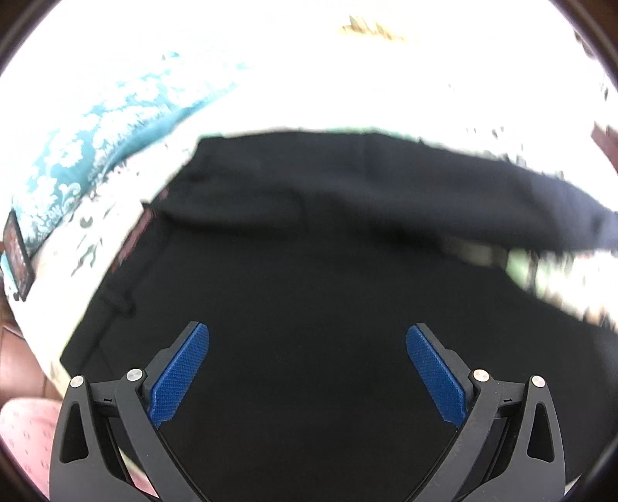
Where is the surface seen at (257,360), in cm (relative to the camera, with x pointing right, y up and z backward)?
(-3.0, -6.4, -13.4)

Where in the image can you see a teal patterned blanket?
[97, 135]

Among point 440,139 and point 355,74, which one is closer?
point 440,139

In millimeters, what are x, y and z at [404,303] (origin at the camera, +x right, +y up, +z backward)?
(65, -32, -145)

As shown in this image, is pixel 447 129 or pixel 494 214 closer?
pixel 494 214

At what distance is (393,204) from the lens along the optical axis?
7.24 inches

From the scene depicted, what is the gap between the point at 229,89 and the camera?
1.473ft

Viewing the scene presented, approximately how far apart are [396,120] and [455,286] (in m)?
0.297

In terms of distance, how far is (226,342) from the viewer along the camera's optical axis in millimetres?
141

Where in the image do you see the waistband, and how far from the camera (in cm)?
(135, 239), 20.3 cm

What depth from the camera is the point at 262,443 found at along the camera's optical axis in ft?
0.346

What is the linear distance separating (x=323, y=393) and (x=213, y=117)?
1.480 feet

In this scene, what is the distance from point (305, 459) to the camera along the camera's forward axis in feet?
0.325

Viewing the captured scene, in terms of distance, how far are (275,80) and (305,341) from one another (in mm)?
575

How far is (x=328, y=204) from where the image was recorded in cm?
17.8

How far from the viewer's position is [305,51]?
664mm

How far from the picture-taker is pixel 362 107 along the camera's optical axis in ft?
1.119

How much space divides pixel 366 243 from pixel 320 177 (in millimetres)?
83

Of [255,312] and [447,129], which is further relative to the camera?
[447,129]
